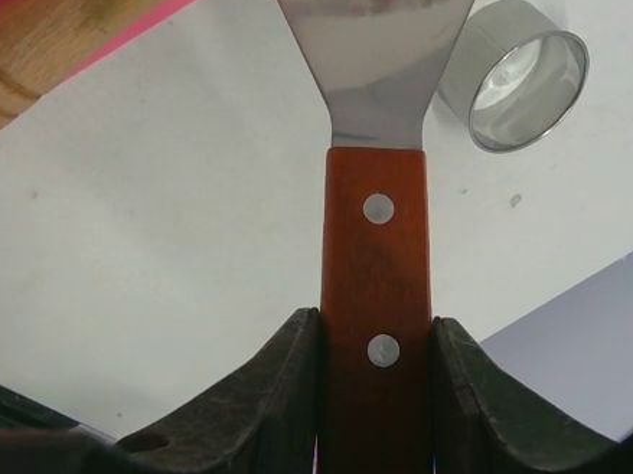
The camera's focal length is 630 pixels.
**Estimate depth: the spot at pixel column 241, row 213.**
Looks like 333 mm.

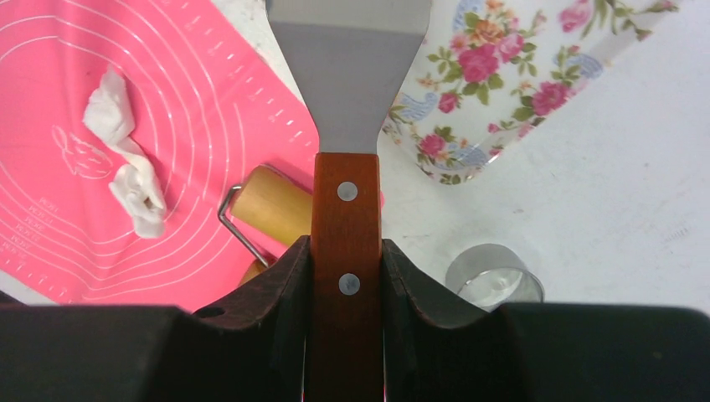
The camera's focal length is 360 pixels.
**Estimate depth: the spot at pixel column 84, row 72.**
Looks like 239 mm.

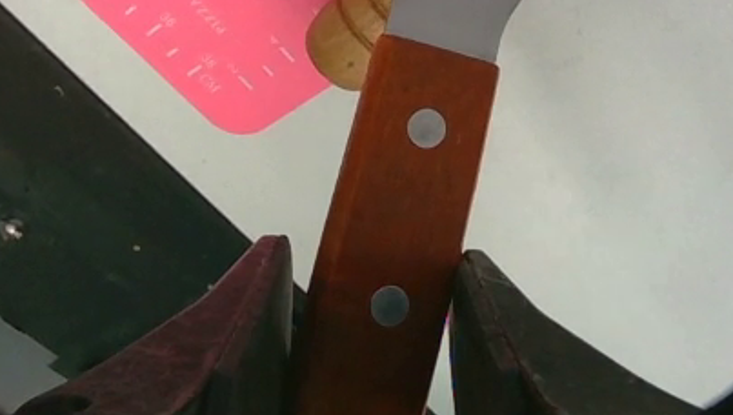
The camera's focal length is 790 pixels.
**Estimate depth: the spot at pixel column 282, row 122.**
Looks like 289 mm.

